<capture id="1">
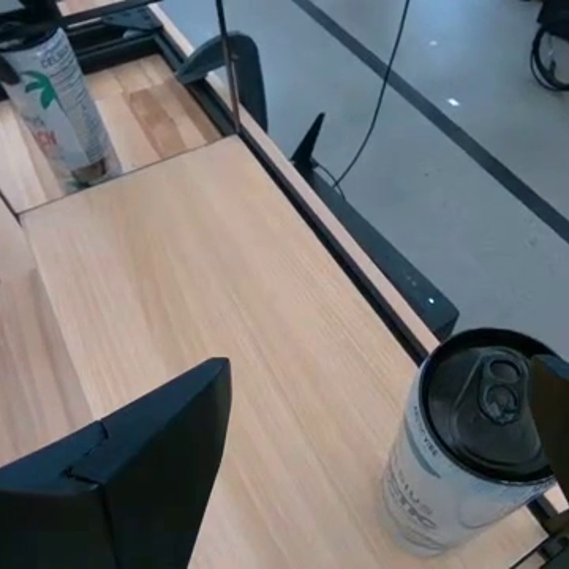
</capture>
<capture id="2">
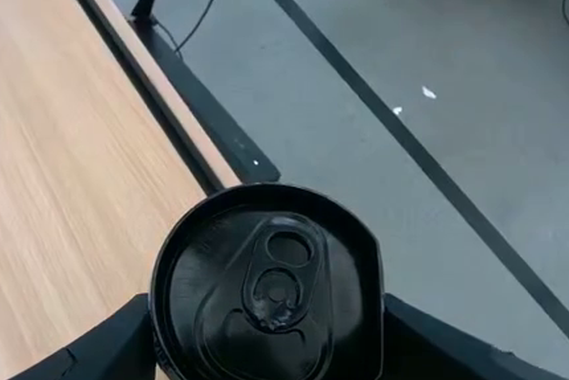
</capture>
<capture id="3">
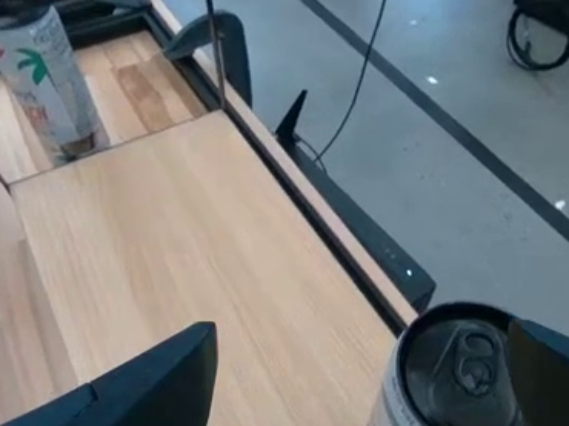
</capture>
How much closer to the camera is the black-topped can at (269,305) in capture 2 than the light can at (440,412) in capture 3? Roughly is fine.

7cm.

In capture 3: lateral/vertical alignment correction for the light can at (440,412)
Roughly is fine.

3cm to the right; 5cm down.

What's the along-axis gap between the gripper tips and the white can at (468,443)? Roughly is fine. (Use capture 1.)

About 3cm.

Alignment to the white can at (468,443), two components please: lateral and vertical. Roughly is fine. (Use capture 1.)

3cm to the right; 4cm down.

